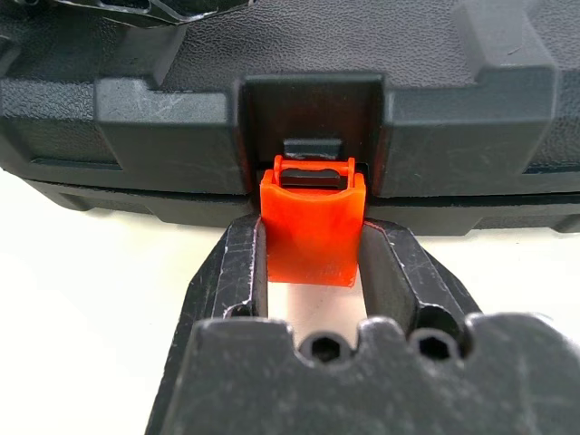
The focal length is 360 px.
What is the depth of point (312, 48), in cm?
8.7
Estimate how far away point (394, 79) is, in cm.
7.7
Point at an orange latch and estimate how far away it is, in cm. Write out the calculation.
Pixel: (313, 199)
Edge pixels: (263, 219), (362, 222)
Size in pixels = sqrt((362 - 263)^2 + (222 - 219)^2) = 99 px
Physical size: about 2.5 cm
Depth = focal length * physical size / size in pixels = 360 * 2.5 / 99 = 9.1 cm
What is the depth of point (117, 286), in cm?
13.0
